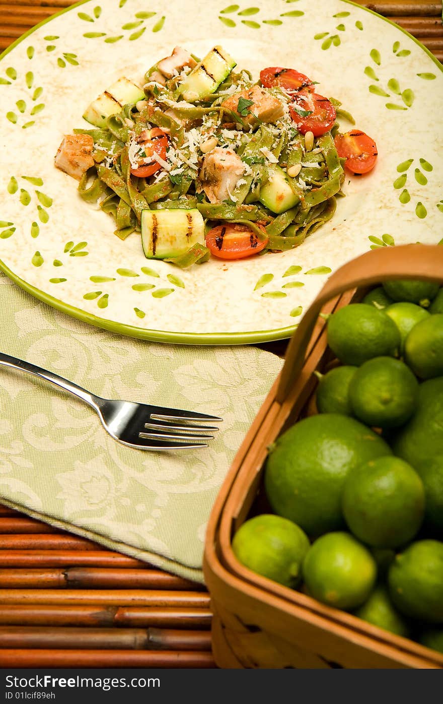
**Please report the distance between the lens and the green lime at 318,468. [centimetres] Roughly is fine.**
I'd say 36 centimetres.

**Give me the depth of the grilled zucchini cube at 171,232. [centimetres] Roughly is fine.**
Approximately 52 centimetres.

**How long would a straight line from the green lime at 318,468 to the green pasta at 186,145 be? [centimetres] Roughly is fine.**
About 27 centimetres, straight-line.

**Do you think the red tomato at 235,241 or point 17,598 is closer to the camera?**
Pretty sure it's point 17,598.

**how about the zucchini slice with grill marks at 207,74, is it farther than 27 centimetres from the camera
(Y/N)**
Y

